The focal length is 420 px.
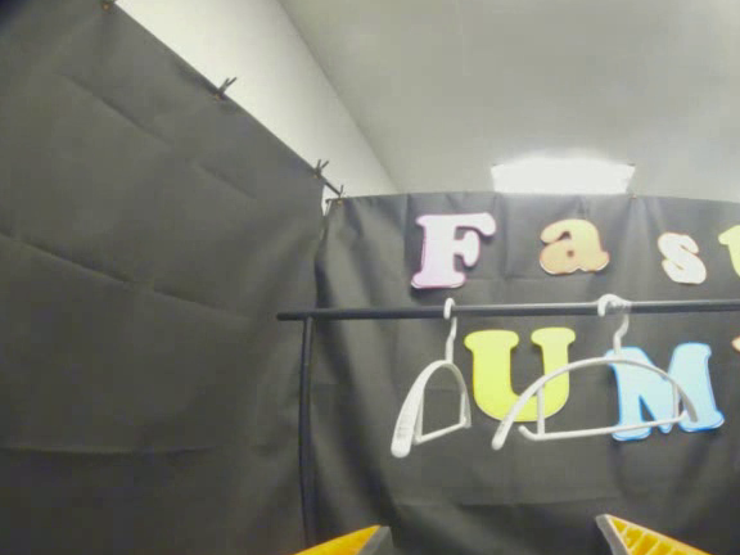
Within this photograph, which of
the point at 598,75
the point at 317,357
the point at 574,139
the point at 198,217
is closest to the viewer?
the point at 198,217

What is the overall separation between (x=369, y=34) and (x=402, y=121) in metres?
0.956

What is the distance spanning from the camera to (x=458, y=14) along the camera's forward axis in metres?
1.931

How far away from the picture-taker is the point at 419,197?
65.43 inches

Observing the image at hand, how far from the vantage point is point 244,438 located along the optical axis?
1.034 meters

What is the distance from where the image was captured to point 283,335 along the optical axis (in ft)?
4.366

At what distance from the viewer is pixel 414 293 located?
1.427m

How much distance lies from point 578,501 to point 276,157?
1.655 meters

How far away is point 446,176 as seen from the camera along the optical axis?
3641 millimetres

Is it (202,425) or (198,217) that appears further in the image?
(198,217)

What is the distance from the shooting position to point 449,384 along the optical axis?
1161mm

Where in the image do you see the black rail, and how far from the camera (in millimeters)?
(580,308), 509 millimeters

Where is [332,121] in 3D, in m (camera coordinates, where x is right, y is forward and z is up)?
(-0.307, 2.558, 1.164)

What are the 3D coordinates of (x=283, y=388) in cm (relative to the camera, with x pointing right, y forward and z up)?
(-29.0, 125.0, -38.6)

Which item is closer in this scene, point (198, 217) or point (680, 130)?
point (198, 217)

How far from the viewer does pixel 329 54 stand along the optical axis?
8.094ft

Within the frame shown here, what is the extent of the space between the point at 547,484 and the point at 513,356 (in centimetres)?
46.5

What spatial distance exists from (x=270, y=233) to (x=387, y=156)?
7.850ft
